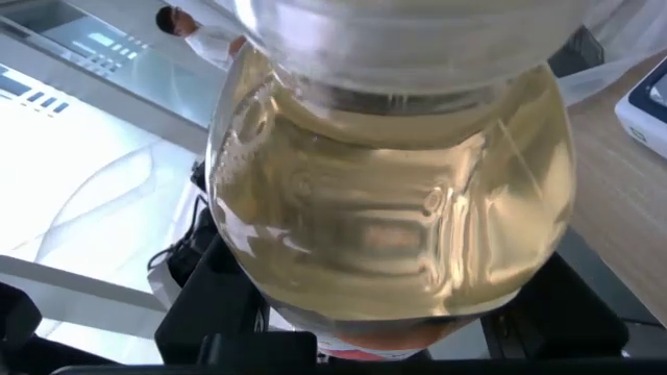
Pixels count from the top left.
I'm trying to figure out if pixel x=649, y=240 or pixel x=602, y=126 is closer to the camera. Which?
pixel x=649, y=240
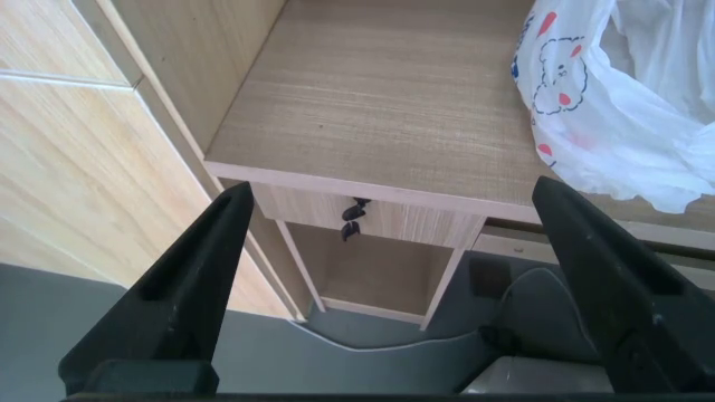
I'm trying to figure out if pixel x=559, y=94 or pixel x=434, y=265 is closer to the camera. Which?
pixel x=559, y=94
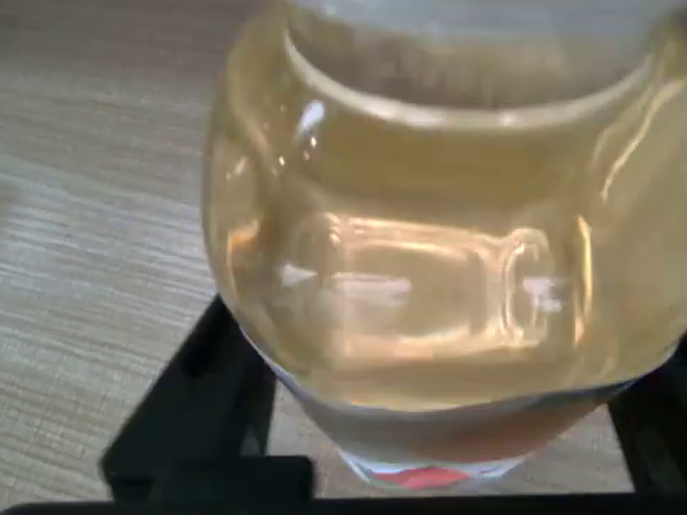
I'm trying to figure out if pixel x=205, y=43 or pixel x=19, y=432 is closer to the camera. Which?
pixel x=19, y=432
